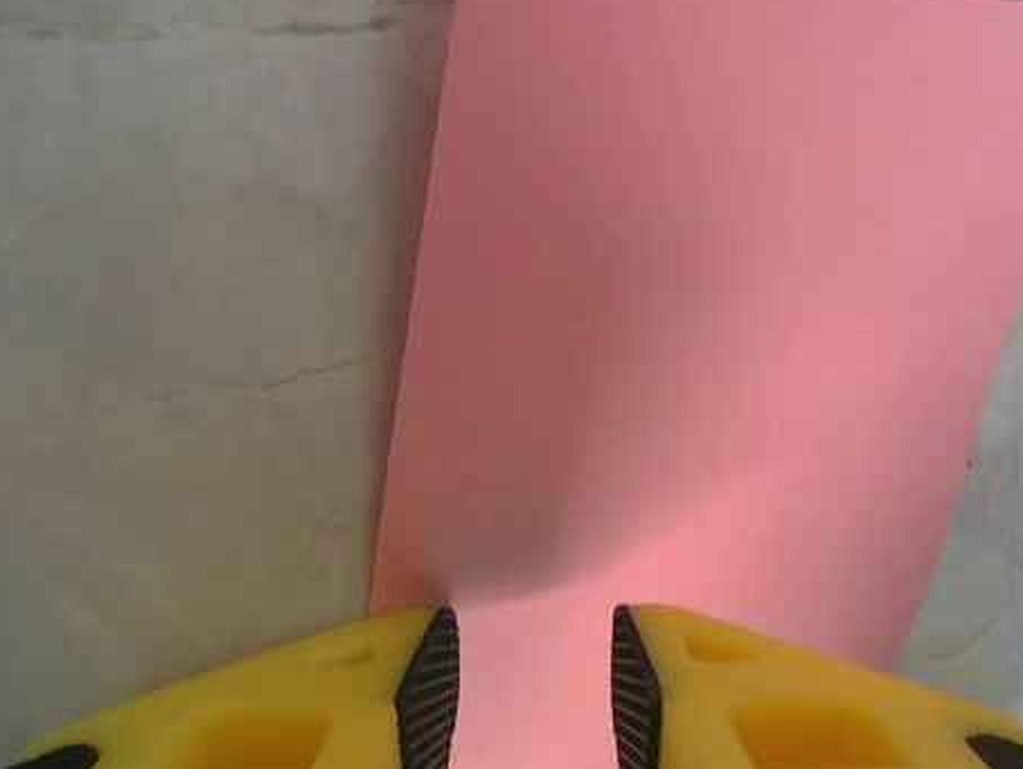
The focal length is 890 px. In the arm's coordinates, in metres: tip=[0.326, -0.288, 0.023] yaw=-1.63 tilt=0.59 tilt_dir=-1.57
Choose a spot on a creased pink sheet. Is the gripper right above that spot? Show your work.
Creased pink sheet: pixel (744, 204)
Going straight down, the gripper lands at: (504, 624)
Gap right in the picture ≈ 0.029 m
Gap up in the picture ≈ 0.043 m
Picture right, in the arm's axes = (cos(yaw), sin(yaw)) = (cos(-1.63), sin(-1.63)) = (-0.059, -0.998)
Picture up, in the arm's axes = (-sin(yaw), cos(yaw)) = (0.998, -0.059)
Move = gap right × picture right + gap up × picture up = 0.029 × (-0.059, -0.998) + 0.043 × (0.998, -0.059) = (0.041, -0.031) m
Target = tip + move = (0.326, -0.288) + (0.041, -0.031) = (0.367, -0.319) m
Distance to move = √(0.041² + (-0.031)²) = 0.051 m
Lined up (within 0.02 m)? 0.051 ≥ 0.02, so no
